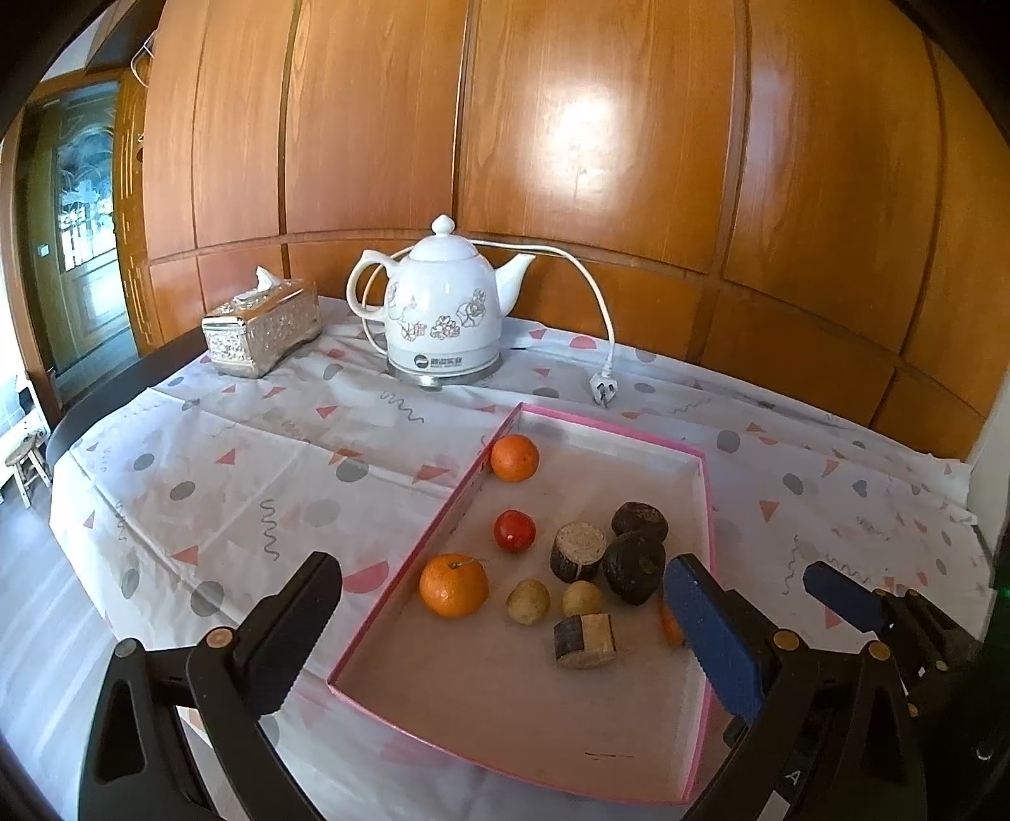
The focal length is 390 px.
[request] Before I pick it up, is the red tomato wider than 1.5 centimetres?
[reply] Yes.
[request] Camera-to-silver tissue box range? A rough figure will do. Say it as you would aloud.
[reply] Forty-four centimetres.
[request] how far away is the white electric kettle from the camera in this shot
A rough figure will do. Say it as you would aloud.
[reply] Forty-one centimetres.
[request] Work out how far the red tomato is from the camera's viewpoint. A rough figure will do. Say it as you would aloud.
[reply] Twenty-five centimetres.
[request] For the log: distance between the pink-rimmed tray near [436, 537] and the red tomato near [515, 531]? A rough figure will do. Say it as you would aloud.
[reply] Five centimetres.
